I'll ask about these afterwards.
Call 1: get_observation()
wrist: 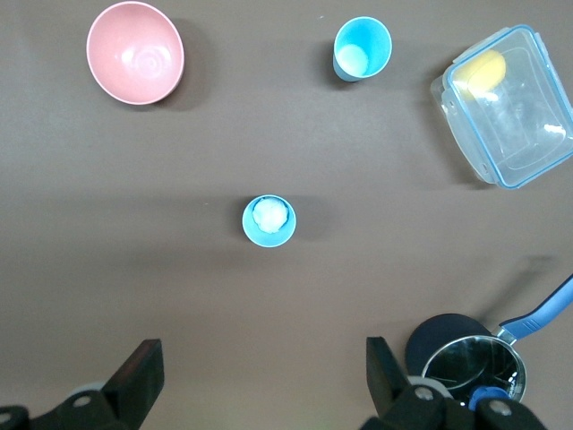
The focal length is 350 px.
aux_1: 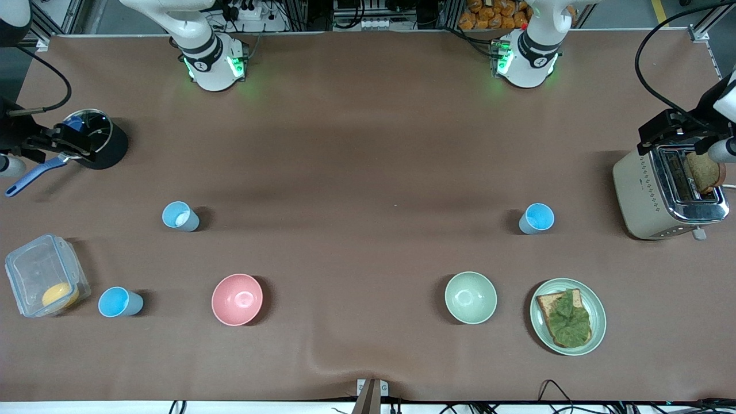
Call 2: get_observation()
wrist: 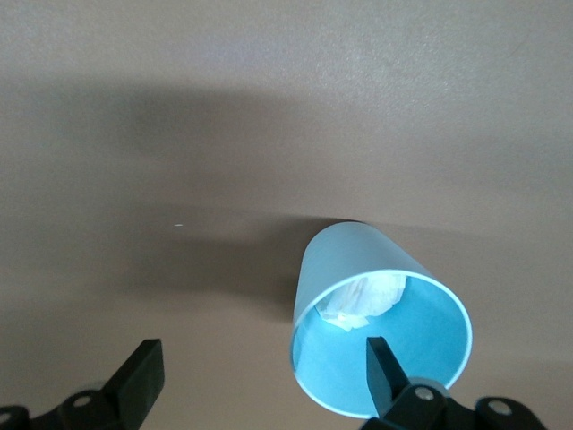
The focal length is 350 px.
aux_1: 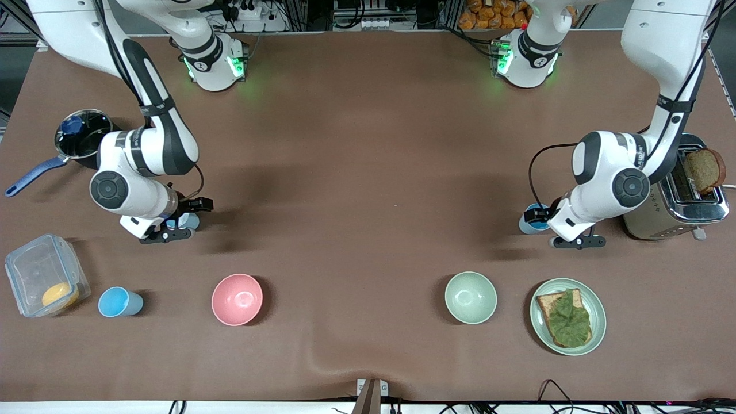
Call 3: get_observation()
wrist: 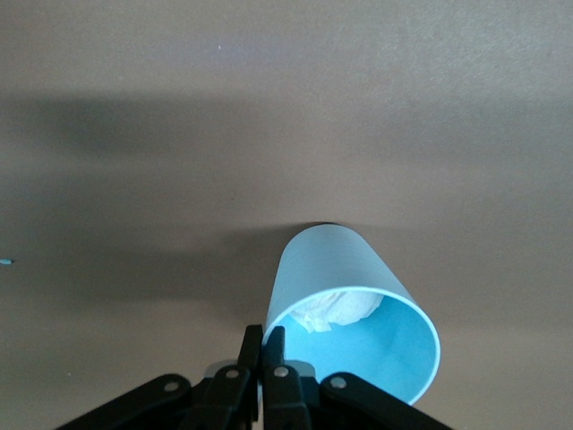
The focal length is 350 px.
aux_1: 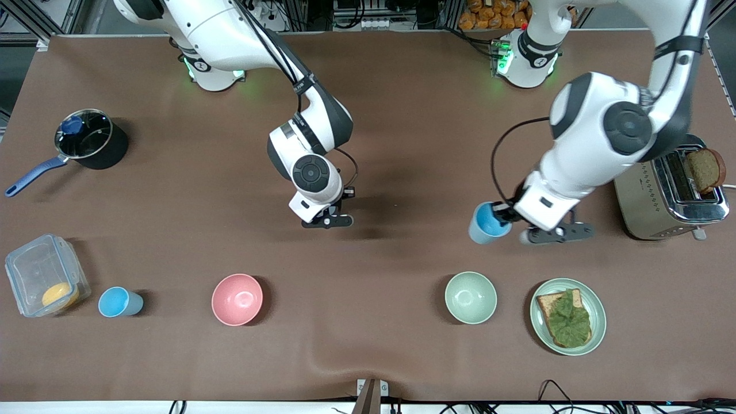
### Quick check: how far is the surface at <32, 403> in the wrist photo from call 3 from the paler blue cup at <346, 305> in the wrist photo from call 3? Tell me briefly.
roughly 9.8 inches

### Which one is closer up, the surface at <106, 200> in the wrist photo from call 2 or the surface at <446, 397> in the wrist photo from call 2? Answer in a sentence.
The surface at <446, 397> in the wrist photo from call 2 is nearer the lens.

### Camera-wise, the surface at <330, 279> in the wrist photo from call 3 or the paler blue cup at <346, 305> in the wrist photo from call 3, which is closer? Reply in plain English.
Closer: the surface at <330, 279> in the wrist photo from call 3

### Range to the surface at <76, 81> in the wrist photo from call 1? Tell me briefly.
Somewhere near 20.8 inches.

